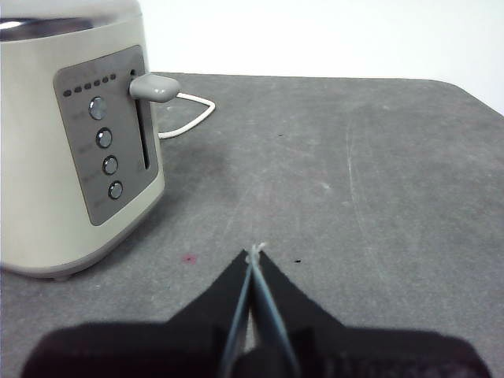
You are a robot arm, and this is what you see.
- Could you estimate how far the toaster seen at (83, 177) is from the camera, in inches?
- approx. 8.9 in
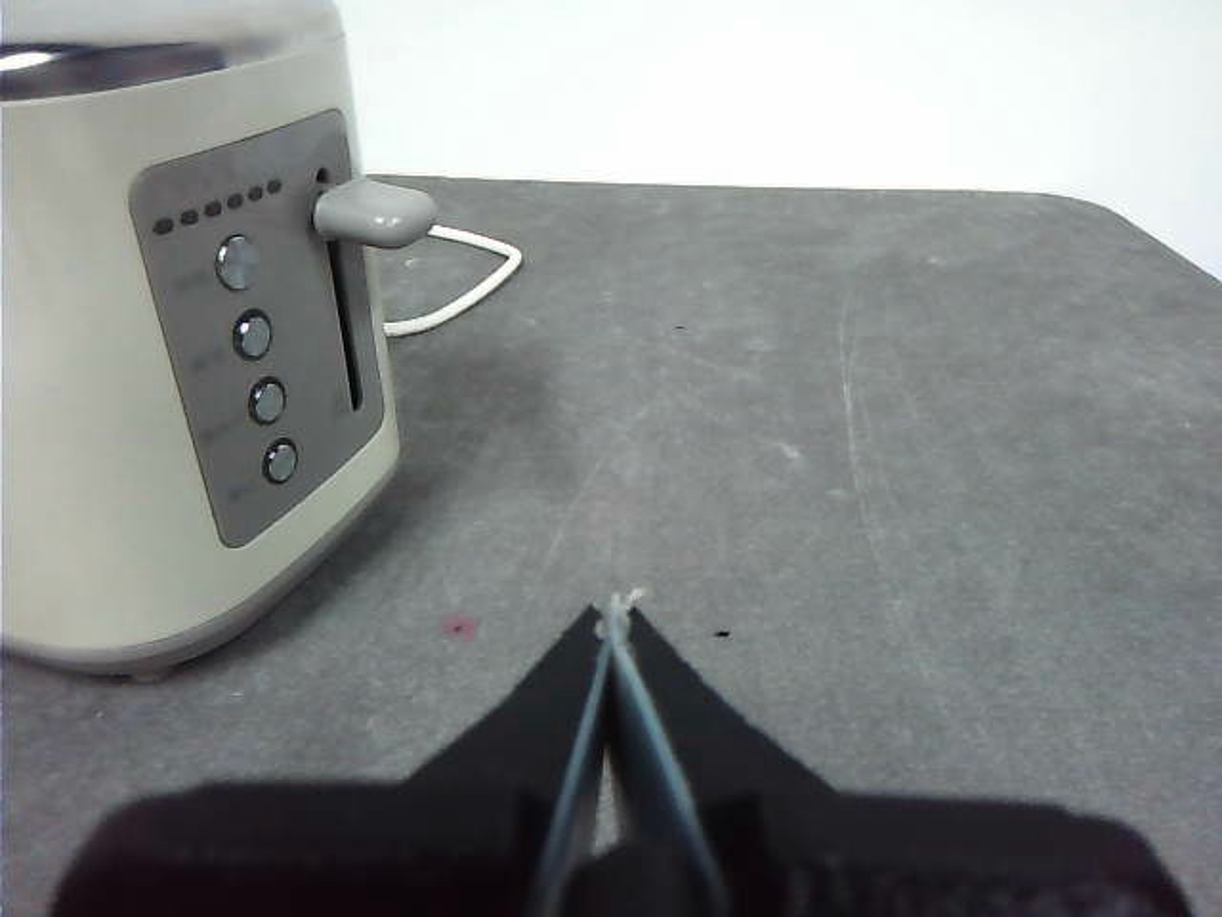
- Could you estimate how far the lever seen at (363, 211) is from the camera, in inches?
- approx. 9.5 in
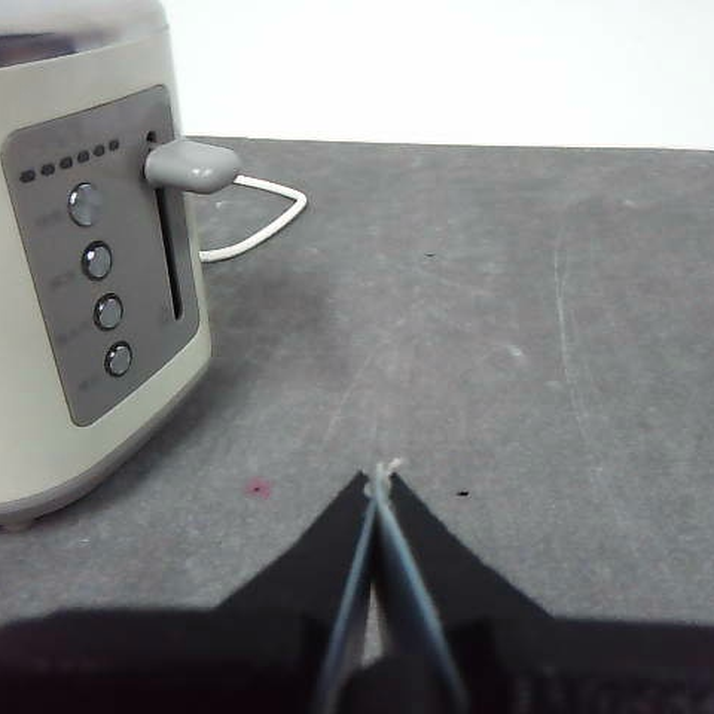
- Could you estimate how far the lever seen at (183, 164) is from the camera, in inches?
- approx. 9.5 in
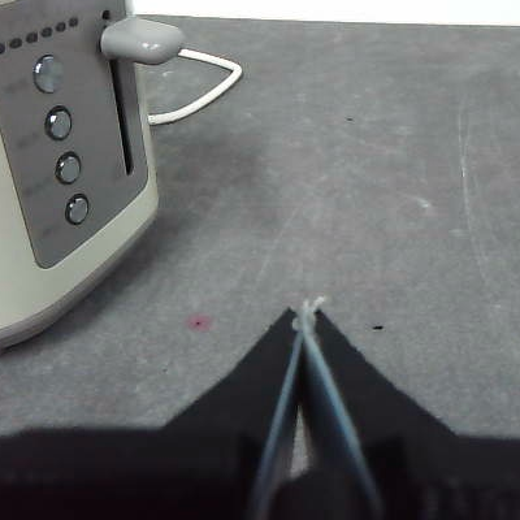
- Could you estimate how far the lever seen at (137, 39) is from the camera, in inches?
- approx. 9.5 in
